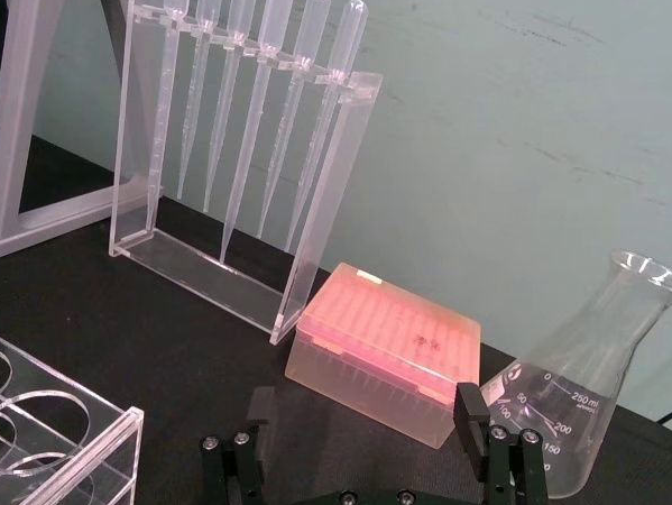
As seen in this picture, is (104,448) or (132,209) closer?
(104,448)

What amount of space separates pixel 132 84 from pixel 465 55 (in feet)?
1.451

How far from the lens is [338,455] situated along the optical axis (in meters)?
0.253

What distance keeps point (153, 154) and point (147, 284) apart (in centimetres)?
9.7

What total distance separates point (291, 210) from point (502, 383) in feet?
1.722

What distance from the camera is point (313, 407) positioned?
0.911ft

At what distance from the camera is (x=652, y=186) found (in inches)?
21.95

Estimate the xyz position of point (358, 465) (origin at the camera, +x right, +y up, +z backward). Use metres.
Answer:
(0.013, -0.122, -0.251)

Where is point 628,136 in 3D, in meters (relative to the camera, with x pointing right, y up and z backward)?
(0.362, 0.144, -0.546)

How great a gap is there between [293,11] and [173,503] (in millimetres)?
629

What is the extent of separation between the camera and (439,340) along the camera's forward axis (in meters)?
0.287

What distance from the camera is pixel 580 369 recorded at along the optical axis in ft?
0.811

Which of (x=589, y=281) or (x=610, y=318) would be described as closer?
(x=610, y=318)

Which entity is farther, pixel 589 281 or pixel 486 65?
pixel 589 281

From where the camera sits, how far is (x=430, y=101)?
2.008 ft

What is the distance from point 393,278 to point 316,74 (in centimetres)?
51.6

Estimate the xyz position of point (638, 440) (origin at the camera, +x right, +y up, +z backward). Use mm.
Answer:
(232, -144, -335)

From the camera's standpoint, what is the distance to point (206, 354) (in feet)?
0.951

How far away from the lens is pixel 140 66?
0.281m

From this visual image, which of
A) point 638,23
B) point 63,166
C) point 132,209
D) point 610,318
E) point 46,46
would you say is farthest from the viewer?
point 638,23

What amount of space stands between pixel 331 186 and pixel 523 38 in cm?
42.1

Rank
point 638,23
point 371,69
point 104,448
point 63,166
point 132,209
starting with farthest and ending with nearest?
point 371,69 > point 638,23 > point 63,166 > point 132,209 > point 104,448

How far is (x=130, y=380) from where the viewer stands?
0.838 ft
